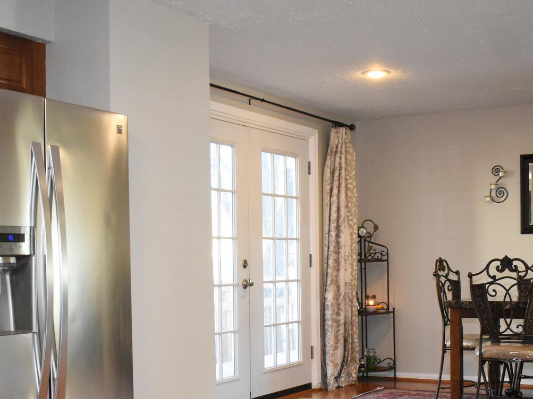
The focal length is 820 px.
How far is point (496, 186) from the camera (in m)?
6.710
